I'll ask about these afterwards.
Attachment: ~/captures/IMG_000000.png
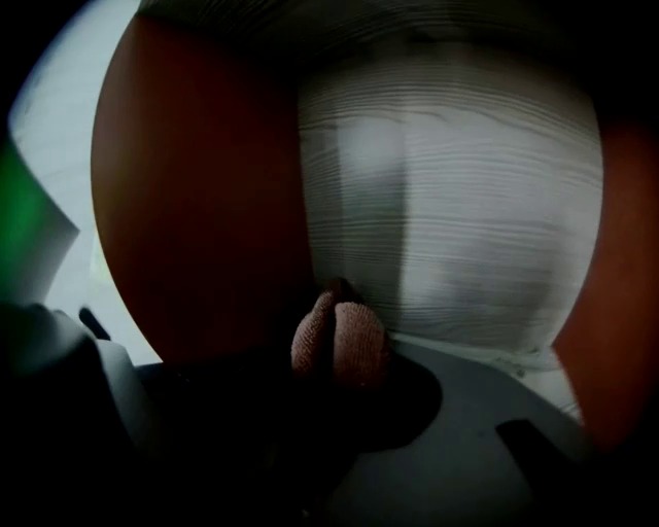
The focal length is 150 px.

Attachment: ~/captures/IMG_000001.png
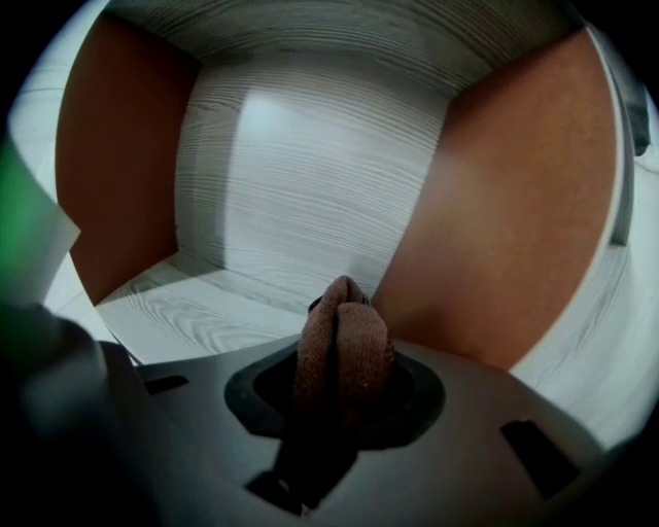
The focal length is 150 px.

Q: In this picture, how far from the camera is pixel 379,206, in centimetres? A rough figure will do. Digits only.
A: 13
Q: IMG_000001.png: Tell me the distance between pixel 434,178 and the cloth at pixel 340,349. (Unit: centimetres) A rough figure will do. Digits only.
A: 15
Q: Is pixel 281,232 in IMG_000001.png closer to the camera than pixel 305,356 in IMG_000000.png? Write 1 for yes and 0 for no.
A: 0
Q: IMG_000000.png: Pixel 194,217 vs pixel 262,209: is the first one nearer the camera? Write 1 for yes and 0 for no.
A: 1
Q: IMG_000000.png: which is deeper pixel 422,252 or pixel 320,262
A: pixel 320,262
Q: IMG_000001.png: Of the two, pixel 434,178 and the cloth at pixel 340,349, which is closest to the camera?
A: cloth at pixel 340,349
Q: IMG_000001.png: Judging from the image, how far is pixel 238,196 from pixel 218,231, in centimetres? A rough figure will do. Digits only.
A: 5
